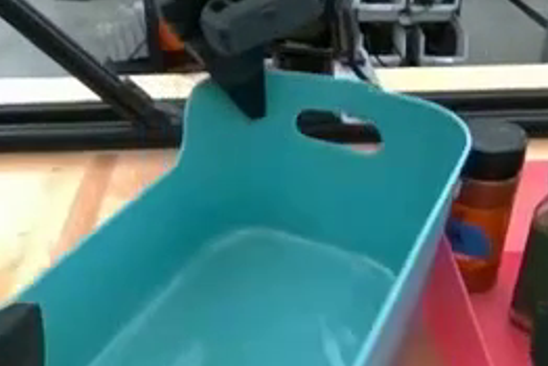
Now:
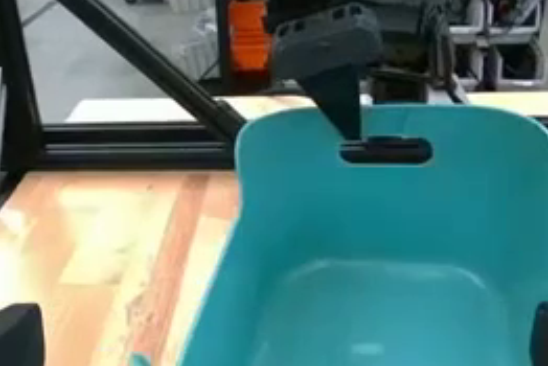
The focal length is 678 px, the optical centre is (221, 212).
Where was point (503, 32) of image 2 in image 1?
[424, 10]
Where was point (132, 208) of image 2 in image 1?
[37, 190]
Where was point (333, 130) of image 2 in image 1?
[237, 109]
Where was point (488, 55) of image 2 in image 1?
[411, 32]
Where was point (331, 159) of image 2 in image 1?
[229, 136]
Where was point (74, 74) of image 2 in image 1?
out of view
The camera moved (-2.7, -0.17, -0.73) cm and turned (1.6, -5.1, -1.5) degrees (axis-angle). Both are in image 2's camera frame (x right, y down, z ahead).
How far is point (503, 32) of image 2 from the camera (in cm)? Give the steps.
In image 1: (424, 10)
Lens distortion: small
Without the rotation = (424, 10) rotated by (-1.6, 5.1, 1.5) degrees = (495, 31)
Shift in x = 495 − 503 = -8 px, too small to triangulate
Depth ≈ 209.8 cm
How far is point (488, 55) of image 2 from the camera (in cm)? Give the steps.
In image 1: (411, 32)
Lens distortion: small
Without the rotation = (411, 32) rotated by (-1.6, 5.1, 1.5) degrees = (481, 53)
Shift in x = 481 − 488 = -7 px, too small to triangulate
Depth ≈ 214.9 cm
